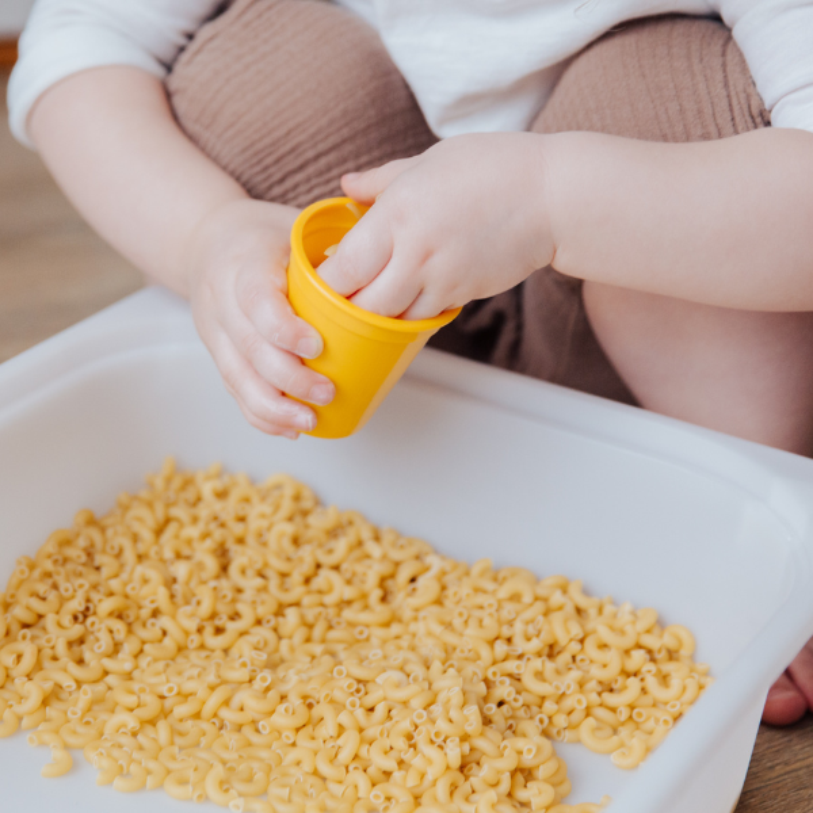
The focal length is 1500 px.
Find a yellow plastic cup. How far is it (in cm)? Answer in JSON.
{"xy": [347, 325], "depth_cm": 53.0}
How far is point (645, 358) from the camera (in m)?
0.65
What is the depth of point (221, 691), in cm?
58.9
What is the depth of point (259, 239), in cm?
59.8
